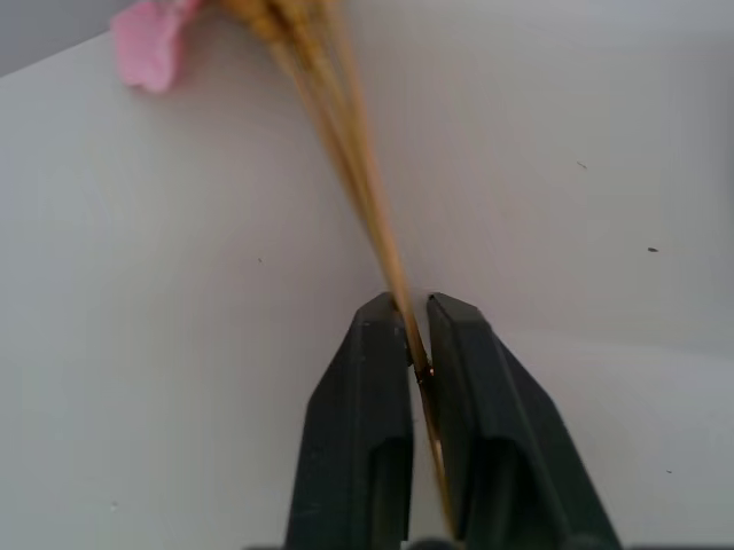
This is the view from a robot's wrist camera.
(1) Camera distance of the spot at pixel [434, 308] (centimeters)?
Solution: 8.8 centimeters.
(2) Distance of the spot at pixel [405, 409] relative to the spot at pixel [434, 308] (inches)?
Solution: 1.1 inches.
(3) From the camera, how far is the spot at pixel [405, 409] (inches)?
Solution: 2.6 inches.
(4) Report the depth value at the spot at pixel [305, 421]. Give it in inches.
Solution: 2.6 inches.
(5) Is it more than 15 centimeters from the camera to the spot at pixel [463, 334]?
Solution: No.
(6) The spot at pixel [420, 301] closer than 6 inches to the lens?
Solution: Yes.
